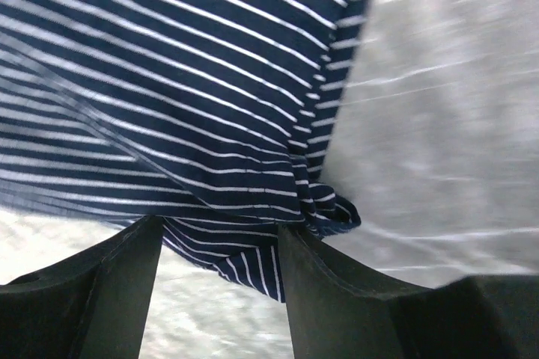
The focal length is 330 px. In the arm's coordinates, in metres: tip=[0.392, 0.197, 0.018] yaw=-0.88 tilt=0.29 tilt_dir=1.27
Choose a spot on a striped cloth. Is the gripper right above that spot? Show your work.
Striped cloth: at (111, 111)
Where the gripper would land: (218, 218)
Error right in the picture: about -0.042 m
Error up in the picture: about 0.049 m
Picture right, in the arm's axes = (cos(yaw), sin(yaw)) = (cos(-0.88), sin(-0.88)) = (0.637, -0.771)
Picture up, in the arm's axes = (-sin(yaw), cos(yaw)) = (0.771, 0.637)
Move = error right * picture right + error up * picture up = -0.042 * (0.637, -0.771) + 0.049 * (0.771, 0.637) = (0.011, 0.064) m
Target = tip + move = (0.392, 0.197) + (0.011, 0.064) = (0.403, 0.261) m
Length of the move = sqrt(0.011^2 + 0.064^2) = 0.065 m
Lined up (within 0.02 m)? 0.065 >= 0.02, so no
